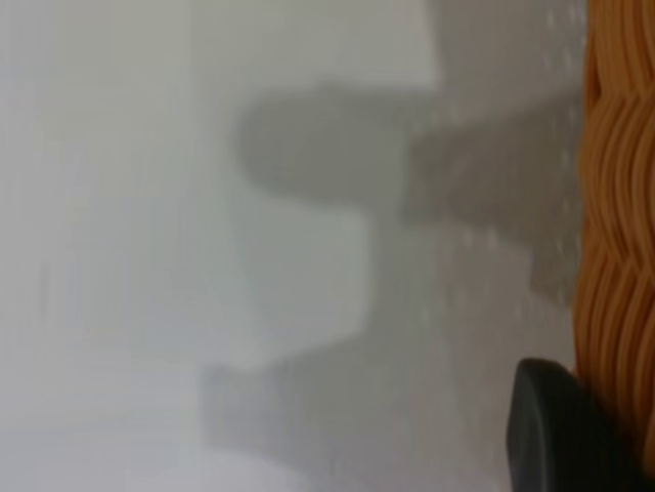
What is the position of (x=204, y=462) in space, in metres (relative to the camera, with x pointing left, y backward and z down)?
(0.042, -0.202, 0.067)

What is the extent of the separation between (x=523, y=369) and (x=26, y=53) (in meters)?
0.166

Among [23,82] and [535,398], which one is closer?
[535,398]

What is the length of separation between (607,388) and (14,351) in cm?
17.5

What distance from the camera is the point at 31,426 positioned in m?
0.204

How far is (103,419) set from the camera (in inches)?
7.97

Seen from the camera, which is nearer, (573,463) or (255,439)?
(573,463)

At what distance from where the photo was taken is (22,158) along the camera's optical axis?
193 mm

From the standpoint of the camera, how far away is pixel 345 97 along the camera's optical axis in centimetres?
17.8

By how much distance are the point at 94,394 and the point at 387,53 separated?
0.453 feet

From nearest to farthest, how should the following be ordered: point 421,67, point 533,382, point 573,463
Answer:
point 573,463
point 533,382
point 421,67

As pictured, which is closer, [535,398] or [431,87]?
[535,398]

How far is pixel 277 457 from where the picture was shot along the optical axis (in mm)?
199

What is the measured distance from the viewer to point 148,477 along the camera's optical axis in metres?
0.204

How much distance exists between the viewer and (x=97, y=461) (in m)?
0.204

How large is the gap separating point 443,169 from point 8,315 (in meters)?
0.142

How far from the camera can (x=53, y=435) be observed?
0.204m

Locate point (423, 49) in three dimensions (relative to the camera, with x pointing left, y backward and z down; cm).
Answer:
(-2.5, -17.5, -5.7)

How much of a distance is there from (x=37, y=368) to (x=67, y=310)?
0.072 feet

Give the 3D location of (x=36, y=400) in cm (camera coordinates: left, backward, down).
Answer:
(9.6, -20.3, 4.7)

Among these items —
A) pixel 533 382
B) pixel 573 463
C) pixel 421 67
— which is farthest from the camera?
pixel 421 67

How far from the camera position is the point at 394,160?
181 millimetres

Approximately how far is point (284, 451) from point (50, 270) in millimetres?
92
